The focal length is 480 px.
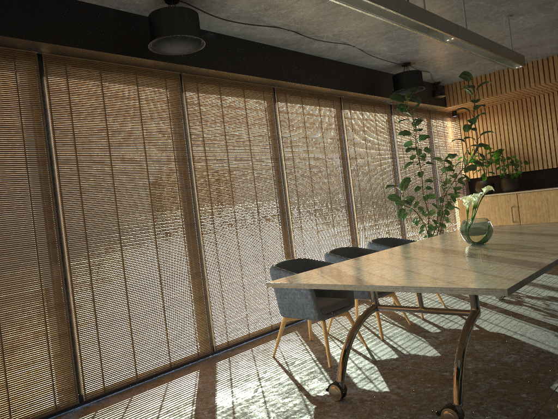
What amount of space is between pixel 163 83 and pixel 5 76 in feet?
4.97

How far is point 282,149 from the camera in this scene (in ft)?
20.7

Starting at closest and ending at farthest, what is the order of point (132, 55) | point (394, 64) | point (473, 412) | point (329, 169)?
point (473, 412)
point (132, 55)
point (329, 169)
point (394, 64)

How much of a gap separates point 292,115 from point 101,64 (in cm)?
268

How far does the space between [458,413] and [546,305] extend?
331cm

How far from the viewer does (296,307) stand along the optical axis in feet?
15.2

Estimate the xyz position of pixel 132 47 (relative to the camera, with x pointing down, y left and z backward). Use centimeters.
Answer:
(-152, 138, -455)

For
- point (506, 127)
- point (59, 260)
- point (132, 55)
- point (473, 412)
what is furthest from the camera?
point (506, 127)

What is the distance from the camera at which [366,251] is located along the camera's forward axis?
5.78 meters

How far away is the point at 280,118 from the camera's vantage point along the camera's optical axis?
6320 mm

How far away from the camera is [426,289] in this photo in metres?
2.87

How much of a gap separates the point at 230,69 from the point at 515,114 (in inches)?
267

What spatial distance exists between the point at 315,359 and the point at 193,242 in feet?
5.72

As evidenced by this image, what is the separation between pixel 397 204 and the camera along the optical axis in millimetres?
8233

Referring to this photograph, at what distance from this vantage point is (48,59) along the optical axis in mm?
4212

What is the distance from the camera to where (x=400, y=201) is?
7993mm

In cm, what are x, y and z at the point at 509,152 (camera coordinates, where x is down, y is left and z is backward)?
(-116, -467, -980)

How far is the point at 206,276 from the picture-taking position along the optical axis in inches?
206

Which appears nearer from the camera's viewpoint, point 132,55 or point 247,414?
point 247,414

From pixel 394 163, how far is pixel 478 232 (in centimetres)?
399

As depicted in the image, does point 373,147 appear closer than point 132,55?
No

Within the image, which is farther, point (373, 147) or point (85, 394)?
point (373, 147)

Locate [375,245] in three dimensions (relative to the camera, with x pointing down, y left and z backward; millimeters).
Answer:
(449, -1211, -6083)
